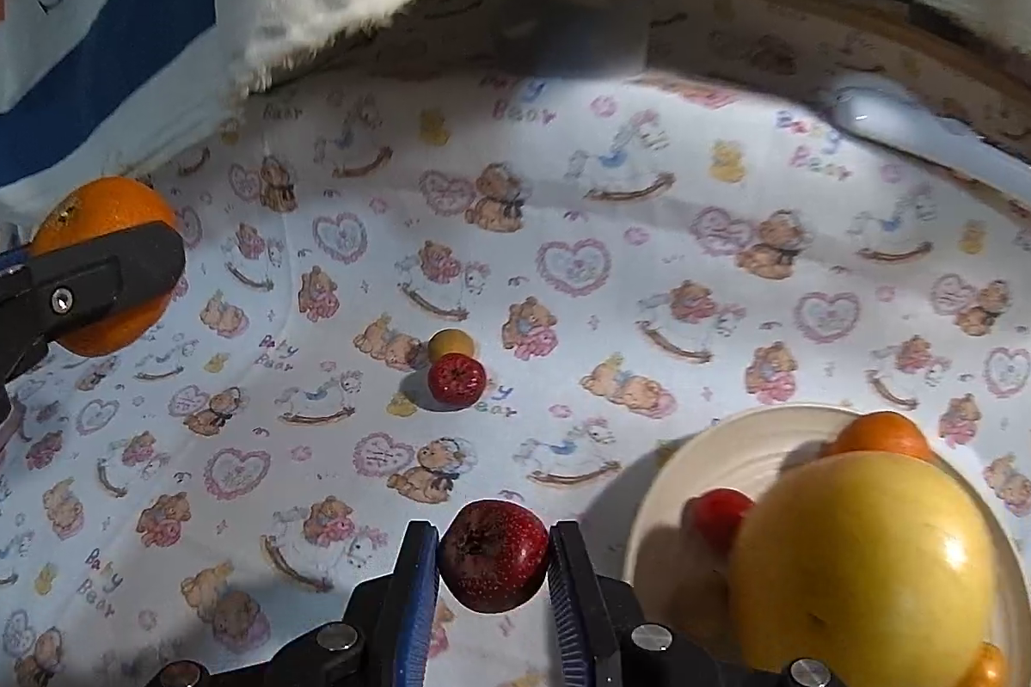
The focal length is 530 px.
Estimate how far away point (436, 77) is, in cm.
21.2
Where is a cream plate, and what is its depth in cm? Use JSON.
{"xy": [657, 507], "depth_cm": 18.5}
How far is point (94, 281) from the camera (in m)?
0.086
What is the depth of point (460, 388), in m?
0.247
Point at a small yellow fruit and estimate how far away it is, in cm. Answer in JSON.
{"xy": [451, 342], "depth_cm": 26.7}
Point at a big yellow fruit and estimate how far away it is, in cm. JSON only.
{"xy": [861, 576], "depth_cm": 9.9}
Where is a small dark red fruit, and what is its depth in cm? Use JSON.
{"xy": [495, 567], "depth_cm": 10.8}
